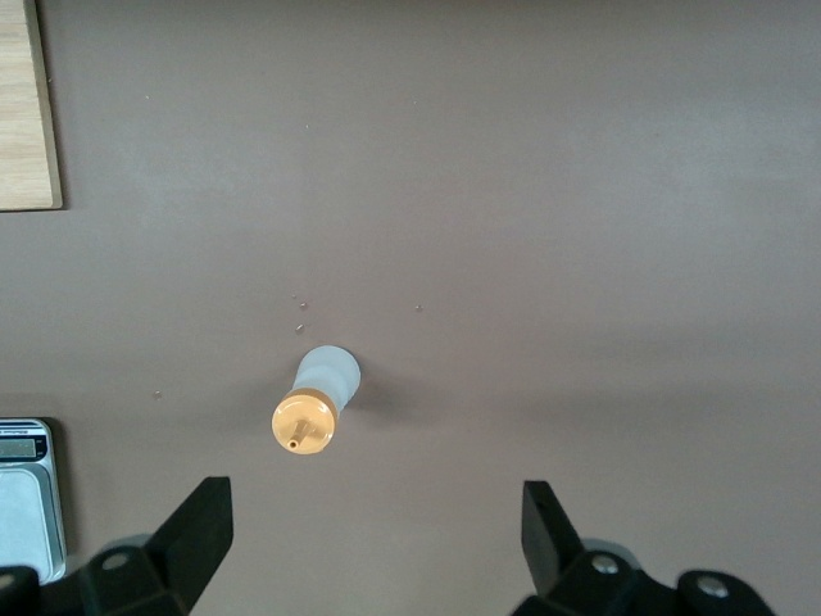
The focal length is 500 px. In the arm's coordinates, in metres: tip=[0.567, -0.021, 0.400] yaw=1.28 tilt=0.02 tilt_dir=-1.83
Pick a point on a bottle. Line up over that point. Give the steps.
Bottle: at (305, 416)
Going straight down, the gripper lands at: (409, 321)
Error right in the image ≈ -0.083 m
Error up in the image ≈ -0.055 m
Image right, in the arm's axes = (cos(yaw), sin(yaw)) = (cos(1.28), sin(1.28)) = (0.287, 0.958)
Image up, in the arm's axes = (-sin(yaw), cos(yaw)) = (-0.958, 0.287)
Move = error right * image right + error up * image up = -0.083 * (0.287, 0.958) + (-0.055) * (-0.958, 0.287) = (0.029, -0.095) m
Goal = tip + move = (0.567, -0.021) + (0.029, -0.095) = (0.596, -0.116) m
Length of the move = sqrt(0.029^2 + (-0.095)^2) = 0.099 m
Lined up to begin with (within 0.02 m)? 0.099 >= 0.02, so no
